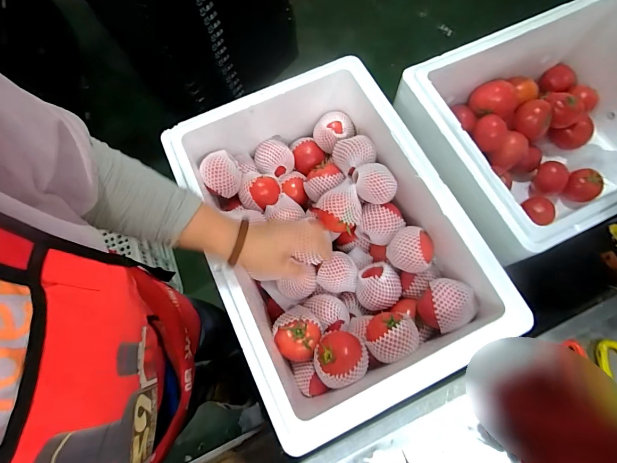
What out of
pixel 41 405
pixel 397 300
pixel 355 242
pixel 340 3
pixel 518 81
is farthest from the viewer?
pixel 340 3

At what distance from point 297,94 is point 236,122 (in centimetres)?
11.3

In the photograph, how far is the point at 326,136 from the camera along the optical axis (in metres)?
0.646

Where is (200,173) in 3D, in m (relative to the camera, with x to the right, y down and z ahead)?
(-0.186, -0.100, 0.583)

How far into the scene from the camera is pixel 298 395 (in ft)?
1.825

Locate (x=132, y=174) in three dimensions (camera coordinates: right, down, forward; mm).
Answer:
(-196, -63, 375)

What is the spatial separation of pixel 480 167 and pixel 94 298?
518mm

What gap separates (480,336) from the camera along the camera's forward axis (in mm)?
431

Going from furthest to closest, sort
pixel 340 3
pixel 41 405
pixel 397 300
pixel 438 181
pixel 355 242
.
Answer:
pixel 340 3 > pixel 355 242 > pixel 397 300 > pixel 438 181 > pixel 41 405

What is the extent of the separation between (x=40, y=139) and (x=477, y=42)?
667 mm

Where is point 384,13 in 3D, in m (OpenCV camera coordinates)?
(0.384, -1.107, 1.713)

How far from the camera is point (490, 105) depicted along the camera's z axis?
26.48 inches

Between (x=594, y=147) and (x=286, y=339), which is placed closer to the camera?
(x=286, y=339)

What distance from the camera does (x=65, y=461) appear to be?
187 millimetres

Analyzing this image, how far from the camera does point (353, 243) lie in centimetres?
64.0

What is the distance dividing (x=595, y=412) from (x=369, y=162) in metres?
0.440

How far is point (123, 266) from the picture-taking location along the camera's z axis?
0.266 metres

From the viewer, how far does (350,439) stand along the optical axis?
0.407 meters

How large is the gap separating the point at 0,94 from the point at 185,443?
126.7cm

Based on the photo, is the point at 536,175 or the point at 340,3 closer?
the point at 536,175

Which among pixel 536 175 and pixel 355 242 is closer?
pixel 355 242

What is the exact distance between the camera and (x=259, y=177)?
605 millimetres

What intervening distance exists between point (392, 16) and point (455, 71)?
4.626ft
